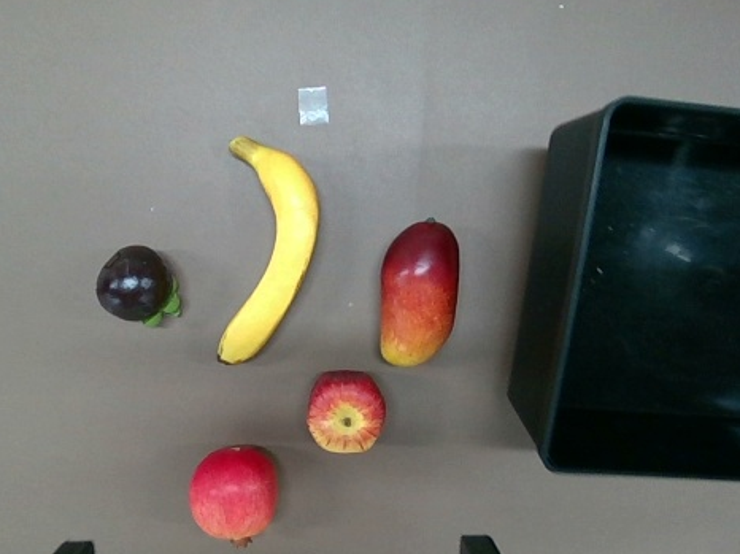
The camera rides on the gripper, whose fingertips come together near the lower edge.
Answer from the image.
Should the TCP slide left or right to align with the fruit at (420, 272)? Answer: right
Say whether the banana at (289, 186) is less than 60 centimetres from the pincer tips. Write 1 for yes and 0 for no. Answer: 1
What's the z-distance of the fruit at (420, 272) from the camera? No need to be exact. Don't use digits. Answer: forty-eight centimetres
